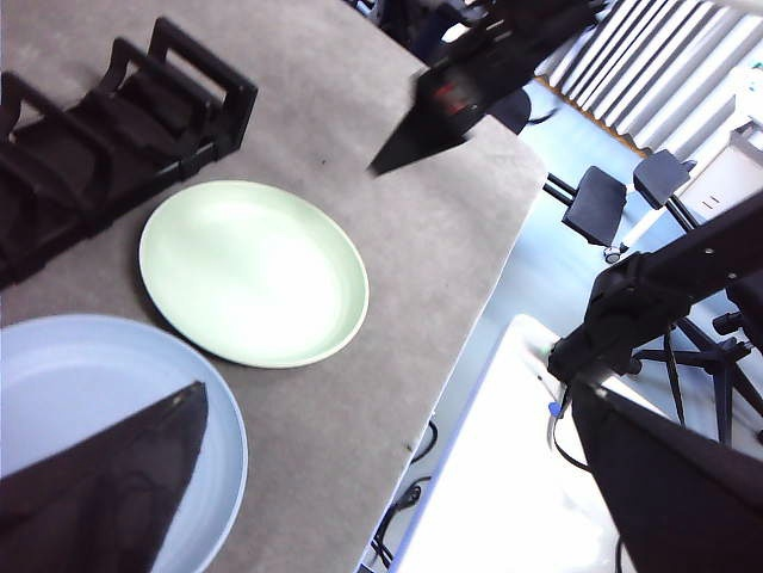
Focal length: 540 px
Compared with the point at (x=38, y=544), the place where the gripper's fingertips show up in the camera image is higher.
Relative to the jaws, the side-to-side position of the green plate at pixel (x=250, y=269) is 0.128 meters left.
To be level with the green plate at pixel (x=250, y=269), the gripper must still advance 0.355 meters.
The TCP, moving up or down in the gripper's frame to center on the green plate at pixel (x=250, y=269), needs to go 0.086 meters down.
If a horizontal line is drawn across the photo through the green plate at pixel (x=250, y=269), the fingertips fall below it.
